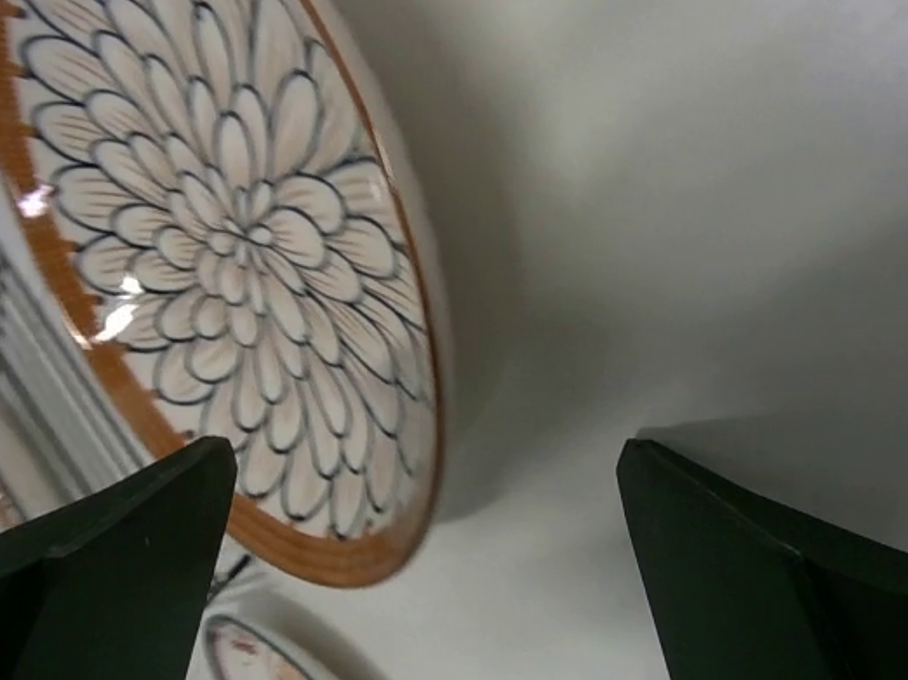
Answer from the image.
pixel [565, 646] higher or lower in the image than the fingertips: lower
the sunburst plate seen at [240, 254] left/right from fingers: 2.3 inches left
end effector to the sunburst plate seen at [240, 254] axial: 3.3 inches
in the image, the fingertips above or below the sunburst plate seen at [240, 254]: below
